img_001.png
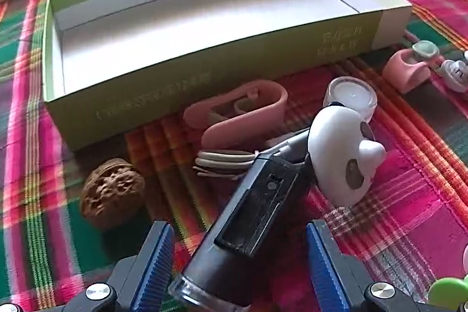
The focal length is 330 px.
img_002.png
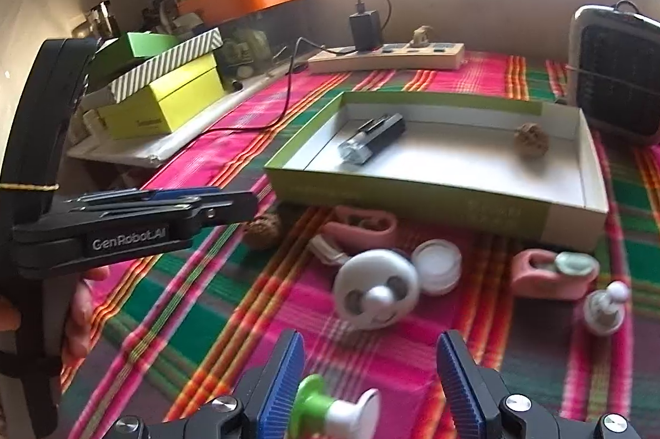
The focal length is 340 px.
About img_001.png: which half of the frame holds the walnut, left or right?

Left.

